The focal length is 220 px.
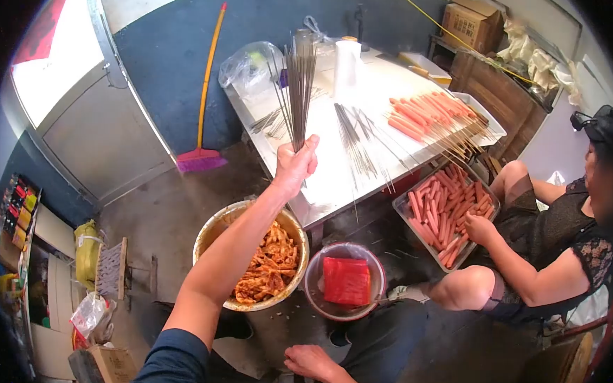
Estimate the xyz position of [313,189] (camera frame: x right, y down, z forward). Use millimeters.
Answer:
(16, -3, 458)

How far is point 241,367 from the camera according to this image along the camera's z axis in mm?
569

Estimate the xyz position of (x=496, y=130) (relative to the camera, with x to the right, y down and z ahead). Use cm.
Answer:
(85.8, -29.8, 66.6)

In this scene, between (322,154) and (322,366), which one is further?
(322,154)

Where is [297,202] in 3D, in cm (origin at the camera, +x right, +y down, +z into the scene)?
(-2.0, 2.4, 46.1)

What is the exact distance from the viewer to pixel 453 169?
2.419 feet

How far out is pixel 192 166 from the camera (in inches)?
41.50

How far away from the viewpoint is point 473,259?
557 mm

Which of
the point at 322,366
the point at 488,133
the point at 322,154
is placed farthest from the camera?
the point at 488,133

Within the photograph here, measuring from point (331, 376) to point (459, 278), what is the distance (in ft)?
1.213

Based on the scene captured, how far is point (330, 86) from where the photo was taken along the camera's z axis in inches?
27.86

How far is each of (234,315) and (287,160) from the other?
2.033ft

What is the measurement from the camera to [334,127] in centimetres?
57.9

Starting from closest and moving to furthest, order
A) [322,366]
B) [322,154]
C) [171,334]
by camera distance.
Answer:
[171,334]
[322,366]
[322,154]

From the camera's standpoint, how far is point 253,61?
0.695 meters

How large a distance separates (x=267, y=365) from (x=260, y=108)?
896 millimetres

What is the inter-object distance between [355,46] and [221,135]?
847 mm

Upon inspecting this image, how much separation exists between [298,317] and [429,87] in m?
1.020

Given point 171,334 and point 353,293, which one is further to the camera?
point 353,293

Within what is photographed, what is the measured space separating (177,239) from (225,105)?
2.360ft

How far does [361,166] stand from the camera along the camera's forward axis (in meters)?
0.489

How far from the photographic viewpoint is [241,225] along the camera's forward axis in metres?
0.337

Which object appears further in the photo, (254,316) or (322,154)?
(254,316)
